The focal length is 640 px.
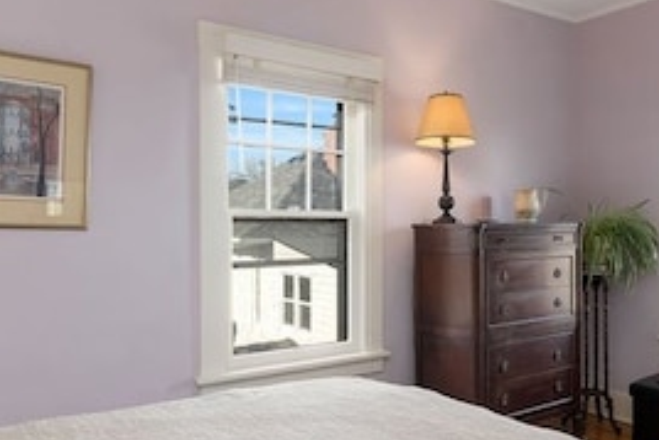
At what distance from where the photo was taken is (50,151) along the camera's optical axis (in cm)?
266

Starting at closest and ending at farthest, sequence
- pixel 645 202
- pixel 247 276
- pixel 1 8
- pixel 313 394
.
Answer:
pixel 313 394 → pixel 1 8 → pixel 247 276 → pixel 645 202

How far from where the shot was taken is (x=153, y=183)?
287cm

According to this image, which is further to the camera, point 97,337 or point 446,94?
point 446,94

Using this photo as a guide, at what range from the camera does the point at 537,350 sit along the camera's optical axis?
3.41 metres

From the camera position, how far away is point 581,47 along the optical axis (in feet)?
14.5

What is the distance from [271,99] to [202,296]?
104 cm

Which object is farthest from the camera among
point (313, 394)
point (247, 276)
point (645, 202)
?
point (645, 202)

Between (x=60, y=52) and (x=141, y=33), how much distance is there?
1.12 feet

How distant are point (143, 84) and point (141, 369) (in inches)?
47.9

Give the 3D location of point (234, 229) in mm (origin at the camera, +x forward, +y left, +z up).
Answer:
(3172, 440, -56)

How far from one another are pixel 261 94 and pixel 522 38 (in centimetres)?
194

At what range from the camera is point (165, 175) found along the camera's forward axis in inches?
114

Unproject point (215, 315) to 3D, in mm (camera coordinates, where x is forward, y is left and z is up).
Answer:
(2979, 504, -445)

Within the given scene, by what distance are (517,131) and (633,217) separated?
91 cm

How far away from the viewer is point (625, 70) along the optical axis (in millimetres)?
4136

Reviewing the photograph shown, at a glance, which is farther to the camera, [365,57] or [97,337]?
[365,57]

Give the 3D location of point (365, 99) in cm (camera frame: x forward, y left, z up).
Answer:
(346, -21, 63)

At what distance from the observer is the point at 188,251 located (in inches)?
116

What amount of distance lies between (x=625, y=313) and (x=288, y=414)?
3098mm

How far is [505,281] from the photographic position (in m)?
3.30

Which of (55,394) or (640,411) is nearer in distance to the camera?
(55,394)

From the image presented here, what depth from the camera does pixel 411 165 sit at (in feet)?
12.1
